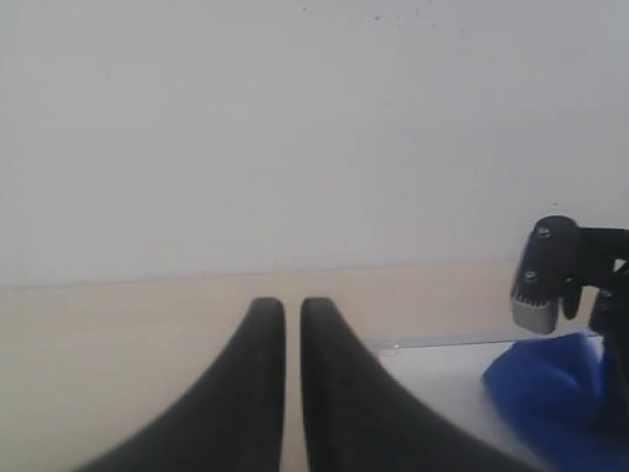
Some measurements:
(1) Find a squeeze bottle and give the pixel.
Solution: no squeeze bottle in this image
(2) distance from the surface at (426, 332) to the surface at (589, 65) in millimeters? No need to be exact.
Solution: 339 mm
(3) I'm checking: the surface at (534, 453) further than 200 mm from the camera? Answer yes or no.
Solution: yes
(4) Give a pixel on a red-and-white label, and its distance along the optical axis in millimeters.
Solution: no red-and-white label in this image
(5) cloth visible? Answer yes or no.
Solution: yes
